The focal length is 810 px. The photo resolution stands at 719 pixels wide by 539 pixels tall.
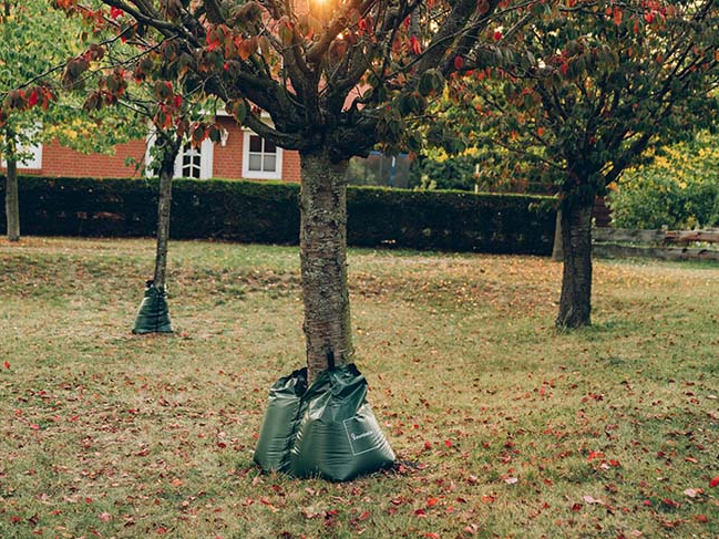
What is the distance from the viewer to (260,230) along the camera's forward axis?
745 inches

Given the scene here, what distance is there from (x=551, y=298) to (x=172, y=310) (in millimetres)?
6127

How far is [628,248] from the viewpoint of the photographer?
60.6 feet

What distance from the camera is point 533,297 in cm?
1358

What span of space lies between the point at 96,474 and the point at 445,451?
246 cm

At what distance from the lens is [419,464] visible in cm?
557

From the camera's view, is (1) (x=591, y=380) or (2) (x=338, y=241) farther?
(1) (x=591, y=380)

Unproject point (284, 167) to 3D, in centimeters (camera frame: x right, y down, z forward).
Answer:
(-216, -292, 2305)

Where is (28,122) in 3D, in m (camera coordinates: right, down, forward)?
(-6.40, -2.85, 15.29)

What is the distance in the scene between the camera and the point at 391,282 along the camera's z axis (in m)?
14.6

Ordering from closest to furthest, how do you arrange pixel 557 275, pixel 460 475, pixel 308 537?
pixel 308 537 → pixel 460 475 → pixel 557 275

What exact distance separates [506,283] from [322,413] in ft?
32.9

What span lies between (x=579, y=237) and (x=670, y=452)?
5.45 meters

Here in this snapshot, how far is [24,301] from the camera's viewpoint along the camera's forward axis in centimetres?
1203

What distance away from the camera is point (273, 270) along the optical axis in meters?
14.8

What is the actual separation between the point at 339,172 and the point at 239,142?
17.8 metres

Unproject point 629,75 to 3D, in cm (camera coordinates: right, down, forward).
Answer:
(311, -224, 953)

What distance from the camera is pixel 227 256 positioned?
16.0 m

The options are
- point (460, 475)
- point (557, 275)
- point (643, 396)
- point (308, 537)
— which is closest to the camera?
point (308, 537)

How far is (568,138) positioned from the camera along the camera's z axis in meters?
9.68

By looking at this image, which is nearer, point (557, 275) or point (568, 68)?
point (568, 68)

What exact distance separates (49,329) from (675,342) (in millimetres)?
7603

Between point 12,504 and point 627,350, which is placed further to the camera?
point 627,350
